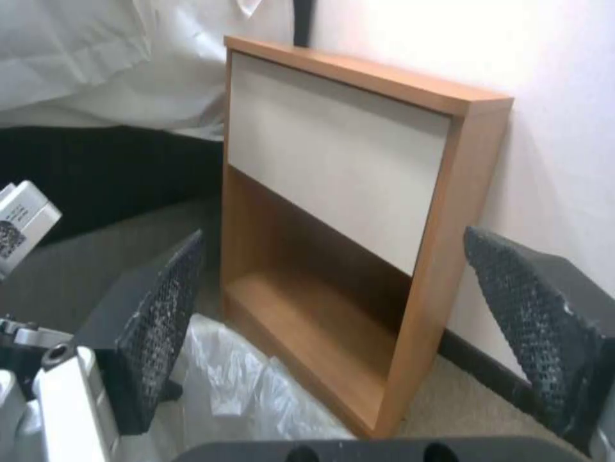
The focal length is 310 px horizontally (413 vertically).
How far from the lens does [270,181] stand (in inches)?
20.25

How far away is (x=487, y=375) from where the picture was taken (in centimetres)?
67.2

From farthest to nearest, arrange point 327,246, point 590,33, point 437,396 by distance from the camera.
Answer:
1. point 327,246
2. point 437,396
3. point 590,33

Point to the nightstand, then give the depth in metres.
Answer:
(358, 218), 0.421 metres

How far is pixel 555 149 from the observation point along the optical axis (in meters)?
0.524

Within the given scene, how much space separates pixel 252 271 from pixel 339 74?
440mm

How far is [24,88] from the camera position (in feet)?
1.203

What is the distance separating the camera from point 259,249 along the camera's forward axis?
0.734 meters

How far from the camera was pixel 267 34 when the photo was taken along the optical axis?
0.674 metres

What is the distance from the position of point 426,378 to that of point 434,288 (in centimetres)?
27.8

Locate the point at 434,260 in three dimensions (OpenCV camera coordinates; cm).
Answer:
(16.4, 2.8, 40.2)

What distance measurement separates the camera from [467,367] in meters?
0.692

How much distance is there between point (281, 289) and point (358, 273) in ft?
0.688

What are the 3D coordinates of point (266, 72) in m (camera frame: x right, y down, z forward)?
(-0.065, -0.184, 0.480)

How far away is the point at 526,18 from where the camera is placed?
52.1 centimetres

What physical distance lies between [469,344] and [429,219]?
432 mm

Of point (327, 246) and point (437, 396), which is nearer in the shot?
point (437, 396)
